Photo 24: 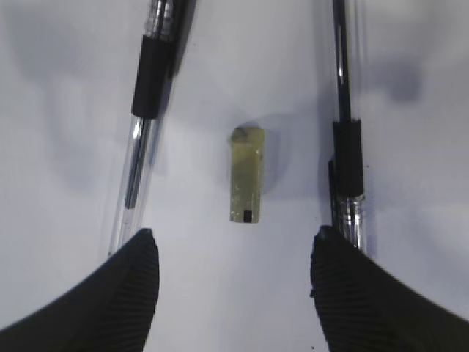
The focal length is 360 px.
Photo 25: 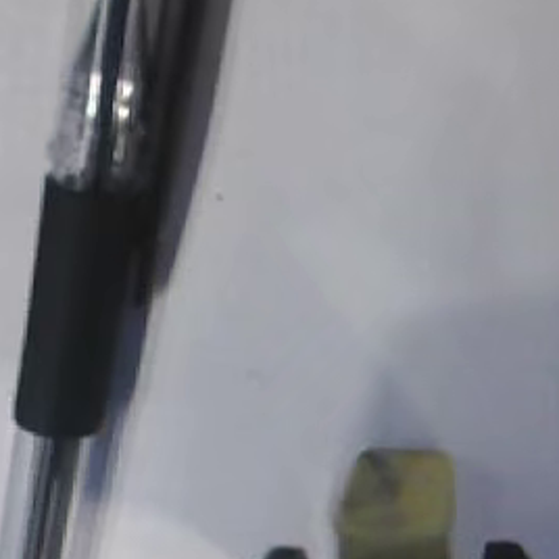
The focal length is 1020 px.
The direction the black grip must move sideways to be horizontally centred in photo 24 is left.
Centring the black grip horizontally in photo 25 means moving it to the right.
